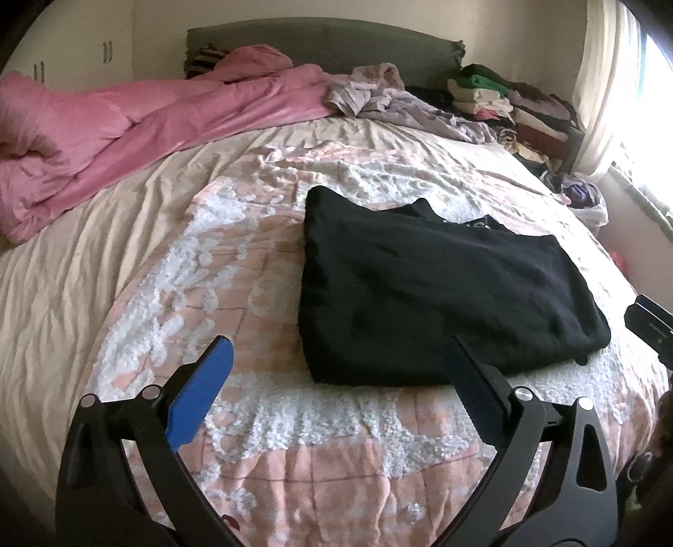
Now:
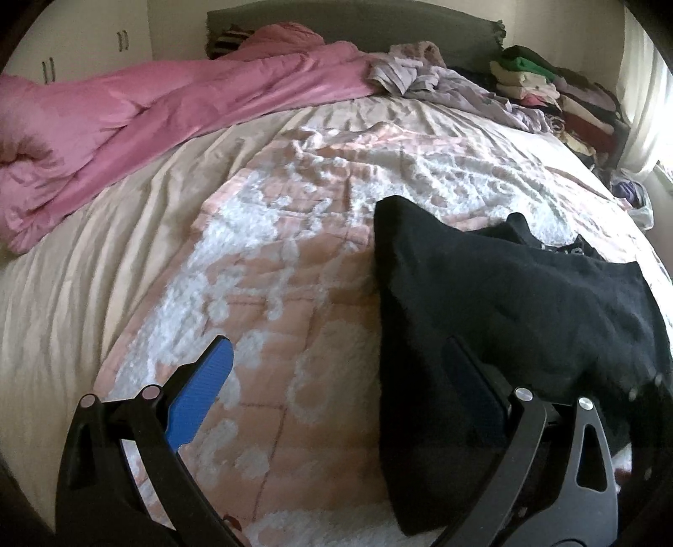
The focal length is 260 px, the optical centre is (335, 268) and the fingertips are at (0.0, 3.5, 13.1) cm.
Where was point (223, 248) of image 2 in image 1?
[208, 225]
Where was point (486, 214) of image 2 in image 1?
[396, 201]
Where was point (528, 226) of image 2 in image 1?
[430, 207]
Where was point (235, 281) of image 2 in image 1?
[217, 242]
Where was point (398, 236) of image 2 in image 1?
[317, 208]
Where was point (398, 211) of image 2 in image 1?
[319, 195]
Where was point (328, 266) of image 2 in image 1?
[276, 230]
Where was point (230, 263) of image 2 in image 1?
[214, 231]
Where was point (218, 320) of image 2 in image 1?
[205, 264]
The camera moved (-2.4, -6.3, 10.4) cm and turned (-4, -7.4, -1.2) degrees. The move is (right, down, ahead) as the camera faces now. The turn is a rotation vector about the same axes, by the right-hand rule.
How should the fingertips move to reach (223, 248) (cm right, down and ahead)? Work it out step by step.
In image 1: (208, 225)
Lens distortion: too large to triangulate
Depth ~ 21.3 cm
Right of the camera ~ -9.8 cm
Down from the camera ~ -1.8 cm
From the fingertips = (right, down, depth) - fingertips = (-9.8, -1.8, 21.3) - (0.0, 3.5, 13.1) = (-9.8, -5.3, 8.2) cm
Between the fingers? no
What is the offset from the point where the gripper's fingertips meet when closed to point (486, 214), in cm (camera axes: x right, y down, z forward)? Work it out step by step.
In image 1: (396, 201)
Lens distortion: too large to triangulate
Depth ~ 24.5 cm
Right of the camera ~ 16.4 cm
Down from the camera ~ -5.8 cm
From the fingertips = (right, down, depth) - fingertips = (16.4, -5.8, 24.5) - (0.0, 3.5, 13.1) = (16.4, -9.3, 11.4) cm
Between the fingers? no
